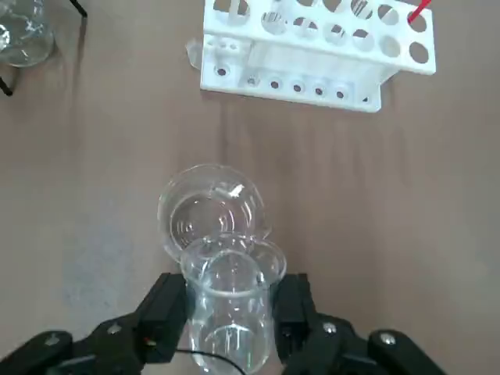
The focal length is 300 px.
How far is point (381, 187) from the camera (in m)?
0.362
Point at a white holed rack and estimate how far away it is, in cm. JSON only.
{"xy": [301, 70], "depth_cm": 35.1}
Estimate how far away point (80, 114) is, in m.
0.304
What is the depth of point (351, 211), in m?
0.348
